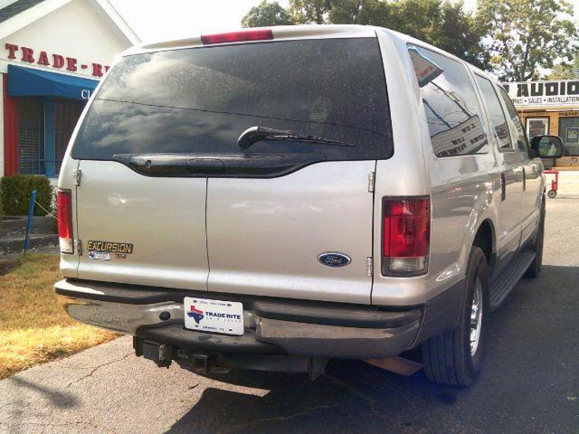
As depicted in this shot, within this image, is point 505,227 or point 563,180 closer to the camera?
point 505,227

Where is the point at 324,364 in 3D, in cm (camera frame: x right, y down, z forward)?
(18, 74, 303)

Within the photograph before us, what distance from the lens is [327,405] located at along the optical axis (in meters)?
3.62

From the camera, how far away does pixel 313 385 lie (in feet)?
12.9

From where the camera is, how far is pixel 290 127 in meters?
3.00

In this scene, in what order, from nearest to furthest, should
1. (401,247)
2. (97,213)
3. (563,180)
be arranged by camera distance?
(401,247), (97,213), (563,180)

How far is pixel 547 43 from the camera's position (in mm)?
39125

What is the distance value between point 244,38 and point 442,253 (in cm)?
159

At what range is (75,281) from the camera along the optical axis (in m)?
3.49

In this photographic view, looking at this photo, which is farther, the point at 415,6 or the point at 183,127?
the point at 415,6

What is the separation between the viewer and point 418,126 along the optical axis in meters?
2.94

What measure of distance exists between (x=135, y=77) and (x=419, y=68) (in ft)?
5.37

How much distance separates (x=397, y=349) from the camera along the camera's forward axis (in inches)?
110

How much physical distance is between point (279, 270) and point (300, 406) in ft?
3.63

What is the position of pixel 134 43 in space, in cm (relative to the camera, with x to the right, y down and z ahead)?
(-399, -446, 1544)

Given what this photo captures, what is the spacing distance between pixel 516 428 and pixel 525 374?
2.77ft

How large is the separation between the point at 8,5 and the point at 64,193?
1140cm

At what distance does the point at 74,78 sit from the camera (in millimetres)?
12969

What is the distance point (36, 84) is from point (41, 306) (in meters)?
7.49

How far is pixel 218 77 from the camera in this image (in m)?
3.31

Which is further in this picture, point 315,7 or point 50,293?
point 315,7

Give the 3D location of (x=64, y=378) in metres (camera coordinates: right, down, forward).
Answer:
(-1.55, 1.11, 4.14)

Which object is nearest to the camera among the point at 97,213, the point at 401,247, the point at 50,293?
the point at 401,247
